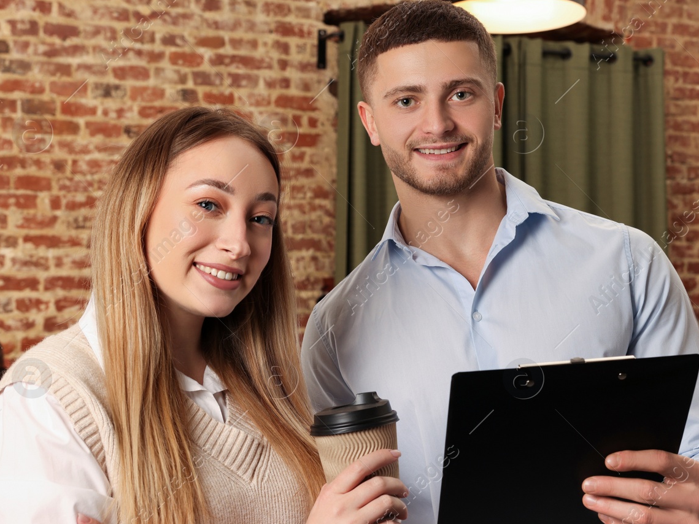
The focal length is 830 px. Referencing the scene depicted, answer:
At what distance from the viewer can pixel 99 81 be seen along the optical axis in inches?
149

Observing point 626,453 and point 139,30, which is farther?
point 139,30

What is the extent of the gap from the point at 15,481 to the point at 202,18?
3.11 m

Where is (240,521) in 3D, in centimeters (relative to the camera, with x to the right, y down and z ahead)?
(-17, 40, 130)

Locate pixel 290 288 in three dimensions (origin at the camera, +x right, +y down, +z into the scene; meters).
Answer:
(-0.11, 0.05, 1.61)

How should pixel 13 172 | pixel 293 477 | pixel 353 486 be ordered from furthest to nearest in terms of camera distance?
1. pixel 13 172
2. pixel 293 477
3. pixel 353 486

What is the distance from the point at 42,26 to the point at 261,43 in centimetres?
95

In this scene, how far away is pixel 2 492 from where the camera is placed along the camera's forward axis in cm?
111

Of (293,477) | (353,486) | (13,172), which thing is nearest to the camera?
(353,486)

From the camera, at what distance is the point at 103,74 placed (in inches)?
149

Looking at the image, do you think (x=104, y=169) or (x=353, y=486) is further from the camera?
(x=104, y=169)

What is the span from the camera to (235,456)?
1.35 meters

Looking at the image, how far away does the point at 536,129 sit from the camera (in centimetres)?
417

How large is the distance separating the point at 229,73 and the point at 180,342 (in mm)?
2654

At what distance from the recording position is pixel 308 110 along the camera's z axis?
4007mm

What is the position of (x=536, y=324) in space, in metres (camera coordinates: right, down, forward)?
(0.37, 0.12, 1.62)

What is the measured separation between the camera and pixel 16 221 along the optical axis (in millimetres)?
3688

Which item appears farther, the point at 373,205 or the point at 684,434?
the point at 373,205

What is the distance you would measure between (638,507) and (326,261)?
2.88m

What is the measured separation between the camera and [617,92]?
13.9ft

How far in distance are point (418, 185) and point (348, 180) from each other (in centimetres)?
232

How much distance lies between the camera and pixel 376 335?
1685 millimetres

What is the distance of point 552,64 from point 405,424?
3.06 metres
